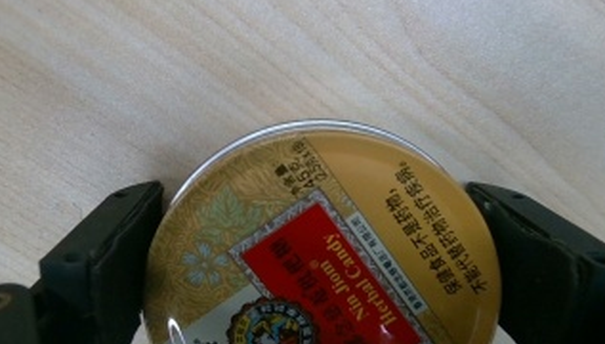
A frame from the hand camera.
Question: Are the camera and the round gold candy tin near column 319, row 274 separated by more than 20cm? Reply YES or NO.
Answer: NO.

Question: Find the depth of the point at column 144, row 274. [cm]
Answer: Estimated at 7.6cm.

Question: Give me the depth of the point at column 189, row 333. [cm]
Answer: It's about 7.9cm away.

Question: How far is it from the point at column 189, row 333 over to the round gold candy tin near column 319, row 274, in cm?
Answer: Roughly 2.8cm.

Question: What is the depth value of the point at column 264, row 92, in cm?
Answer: About 9.4cm.

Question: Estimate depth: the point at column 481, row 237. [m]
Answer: Maybe 0.073m.

